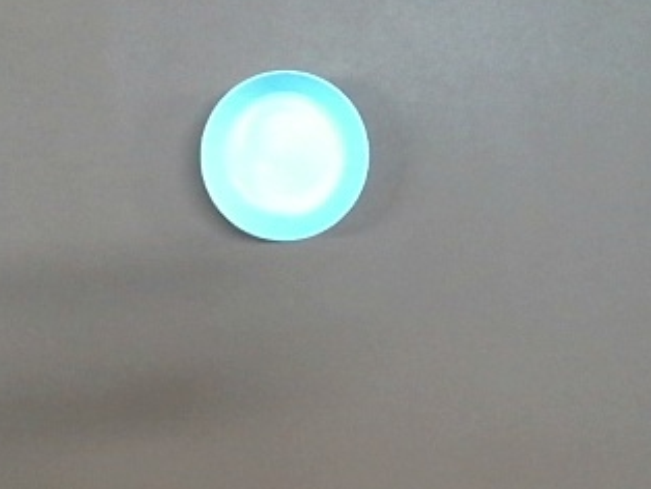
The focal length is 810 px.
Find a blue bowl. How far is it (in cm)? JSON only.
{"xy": [285, 156], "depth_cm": 60.6}
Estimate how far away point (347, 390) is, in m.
0.652
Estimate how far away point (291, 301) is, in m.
0.638
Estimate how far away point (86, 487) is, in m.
0.679
